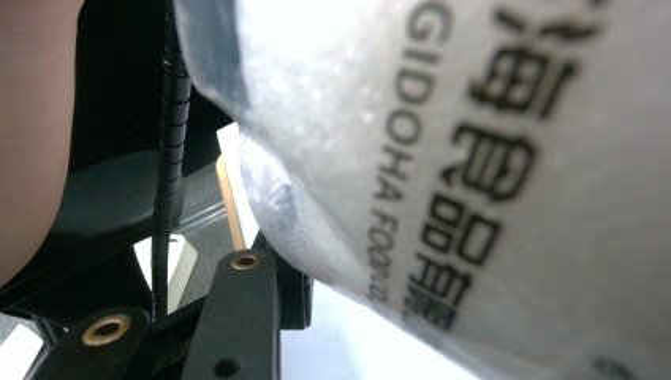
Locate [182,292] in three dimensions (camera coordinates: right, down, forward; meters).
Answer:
(-0.486, 0.328, 1.095)

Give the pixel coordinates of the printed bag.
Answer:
(475,159)

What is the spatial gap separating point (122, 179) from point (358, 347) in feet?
0.68

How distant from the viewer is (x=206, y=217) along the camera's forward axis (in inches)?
51.01

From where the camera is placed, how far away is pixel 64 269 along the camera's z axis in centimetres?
22.6

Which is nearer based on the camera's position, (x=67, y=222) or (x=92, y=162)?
(x=67, y=222)

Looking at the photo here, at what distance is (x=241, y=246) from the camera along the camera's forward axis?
0.27m

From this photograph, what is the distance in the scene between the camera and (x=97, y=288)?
0.26m

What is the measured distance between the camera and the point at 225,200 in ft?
1.07

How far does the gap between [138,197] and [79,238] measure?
0.04 meters

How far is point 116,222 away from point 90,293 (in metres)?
0.08

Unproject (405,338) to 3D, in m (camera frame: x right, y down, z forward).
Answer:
(0.040, 0.083, 0.192)

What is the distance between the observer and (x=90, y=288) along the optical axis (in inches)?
10.03

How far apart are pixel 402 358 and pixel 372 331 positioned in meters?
0.02

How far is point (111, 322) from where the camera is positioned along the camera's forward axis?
0.227 ft

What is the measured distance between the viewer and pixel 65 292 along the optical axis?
24.6cm
